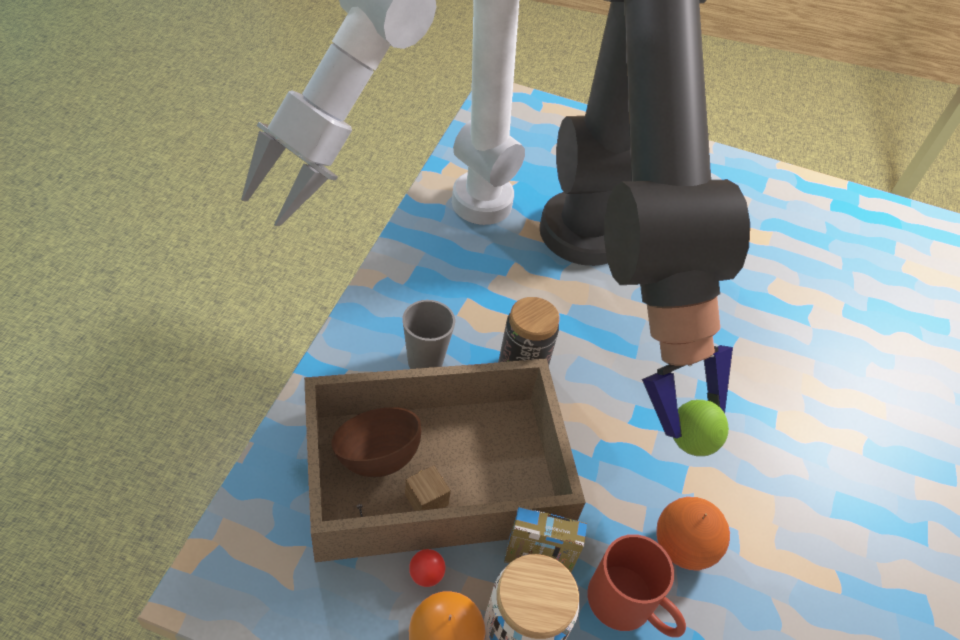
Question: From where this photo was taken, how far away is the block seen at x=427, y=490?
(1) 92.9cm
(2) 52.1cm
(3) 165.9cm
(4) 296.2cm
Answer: 1

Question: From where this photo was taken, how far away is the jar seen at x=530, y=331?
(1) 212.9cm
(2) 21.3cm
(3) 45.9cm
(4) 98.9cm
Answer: 4

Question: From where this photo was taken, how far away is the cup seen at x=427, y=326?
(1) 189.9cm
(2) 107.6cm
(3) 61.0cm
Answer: 2

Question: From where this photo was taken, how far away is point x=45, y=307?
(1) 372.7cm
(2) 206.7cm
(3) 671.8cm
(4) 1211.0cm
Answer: 2

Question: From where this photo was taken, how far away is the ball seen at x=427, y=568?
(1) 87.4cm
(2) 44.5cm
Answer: 1

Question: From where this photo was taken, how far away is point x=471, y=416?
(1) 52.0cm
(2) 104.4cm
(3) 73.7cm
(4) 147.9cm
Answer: 2

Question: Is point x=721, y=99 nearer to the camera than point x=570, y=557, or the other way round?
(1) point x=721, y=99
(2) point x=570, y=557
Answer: 2

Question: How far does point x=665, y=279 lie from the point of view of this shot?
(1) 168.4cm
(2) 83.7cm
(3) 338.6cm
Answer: 2

